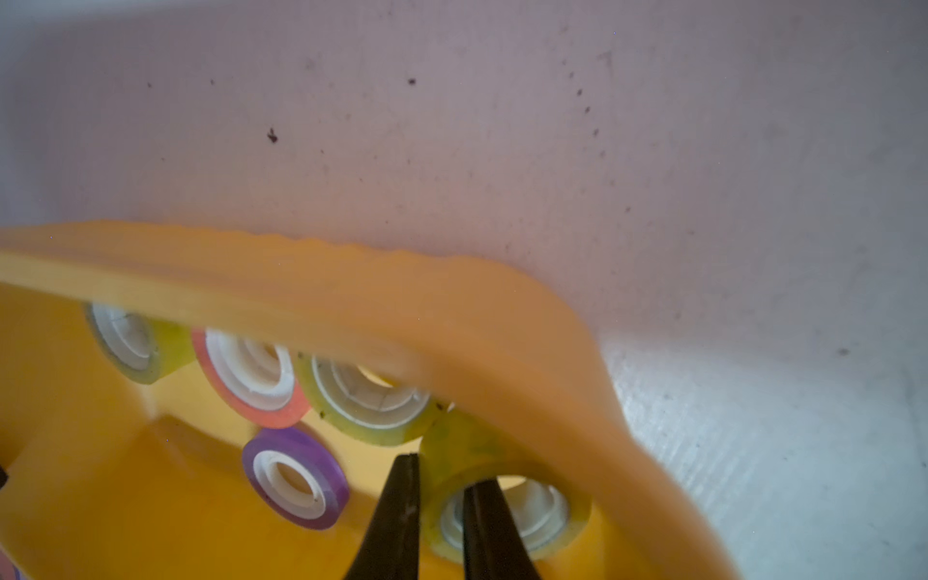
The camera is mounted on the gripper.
**Suppose the photo is turned upside down. Does the purple roll at x=296, y=477 end up nearer the bottom than the coral roll at x=251, y=382?
A. no
B. yes**
A

**Facing the lens head-on, would the coral roll at x=251, y=382 be off to your right or left?
A. left
B. right**
B

